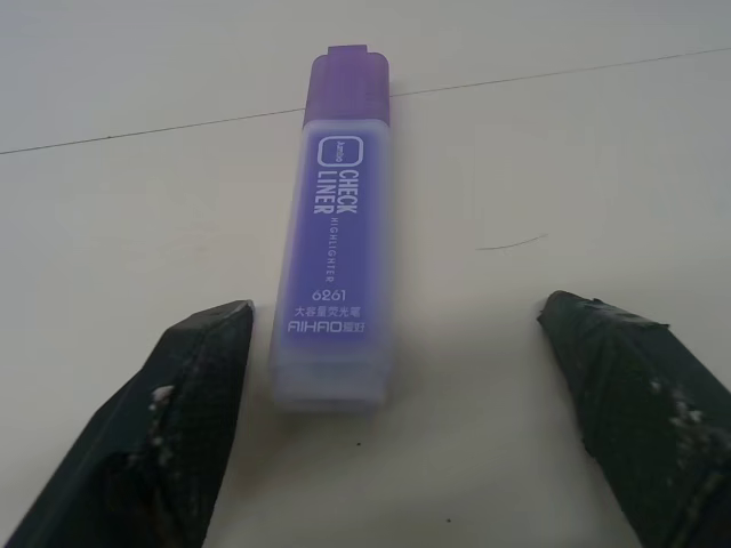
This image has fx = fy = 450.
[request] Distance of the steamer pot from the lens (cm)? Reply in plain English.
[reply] I can't spot any steamer pot.
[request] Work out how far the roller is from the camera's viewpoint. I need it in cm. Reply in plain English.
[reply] The camera can't see the roller from here.
[request] Point to the purple highlighter.
[reply] (x=335, y=223)
